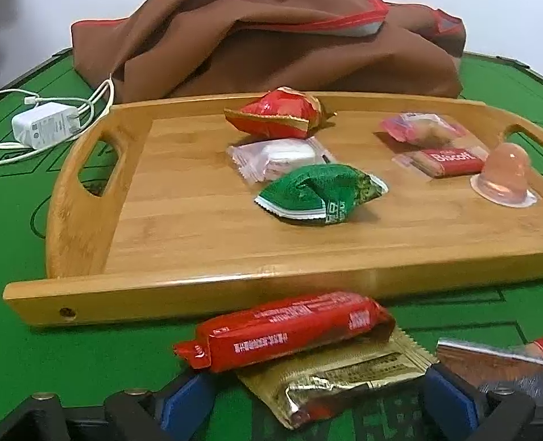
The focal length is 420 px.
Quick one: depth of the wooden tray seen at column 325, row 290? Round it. 0.18 meters.
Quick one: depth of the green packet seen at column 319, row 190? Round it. 0.23 meters.
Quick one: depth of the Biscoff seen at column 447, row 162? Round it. 0.29 meters.
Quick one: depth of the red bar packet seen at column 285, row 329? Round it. 0.15 meters.
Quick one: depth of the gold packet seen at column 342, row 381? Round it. 0.15 meters.
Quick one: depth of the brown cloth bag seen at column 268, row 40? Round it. 0.37 meters.
